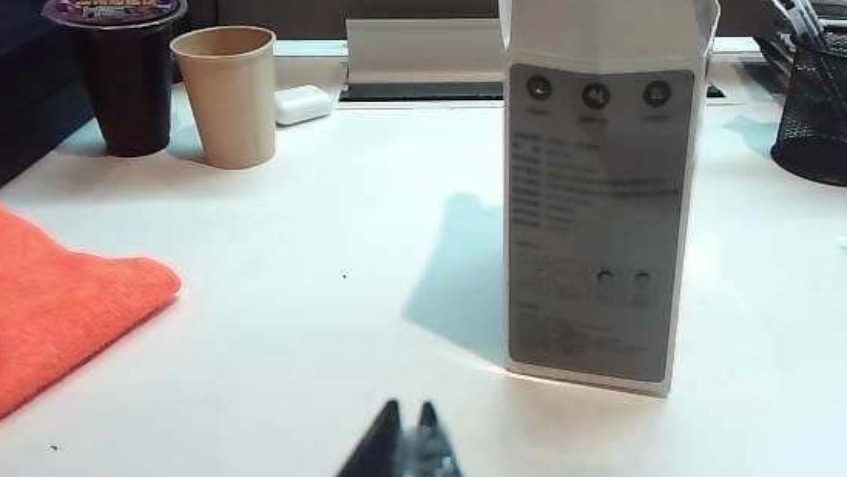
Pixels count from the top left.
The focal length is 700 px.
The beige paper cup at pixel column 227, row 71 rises 9.2 cm from the table.
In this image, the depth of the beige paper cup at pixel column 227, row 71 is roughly 49.3 cm.
